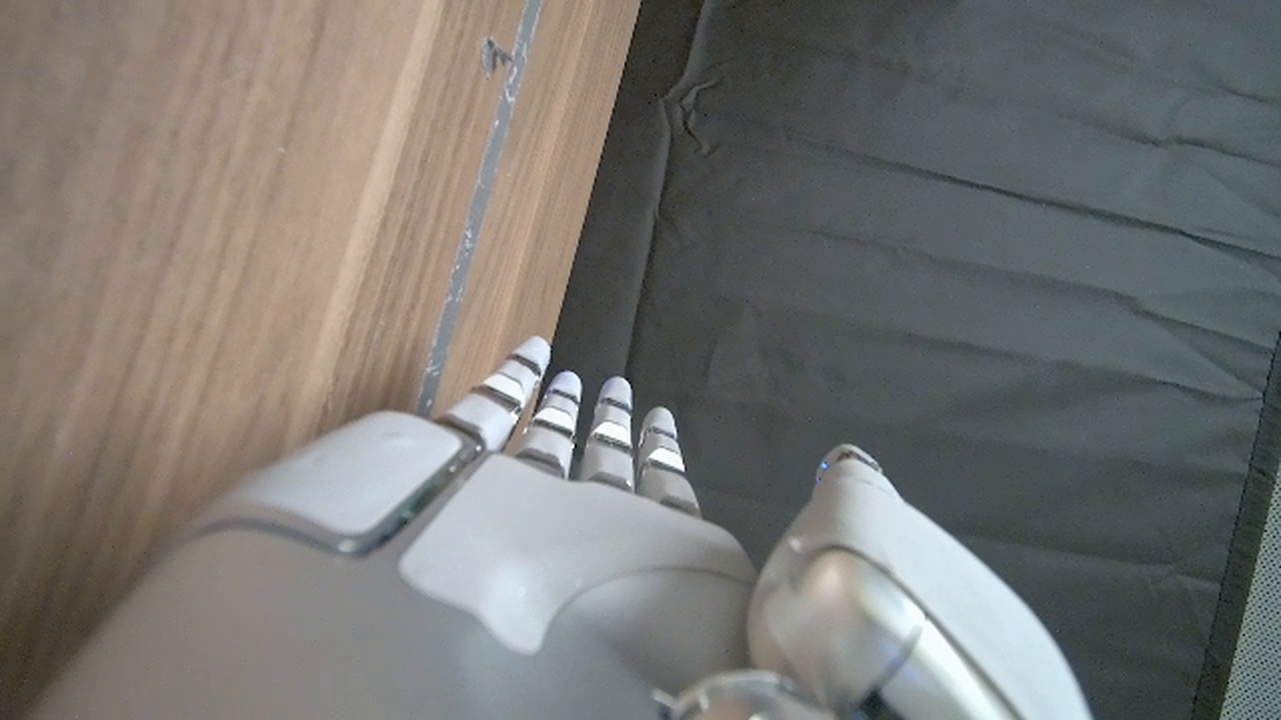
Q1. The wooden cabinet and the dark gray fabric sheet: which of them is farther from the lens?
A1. The dark gray fabric sheet

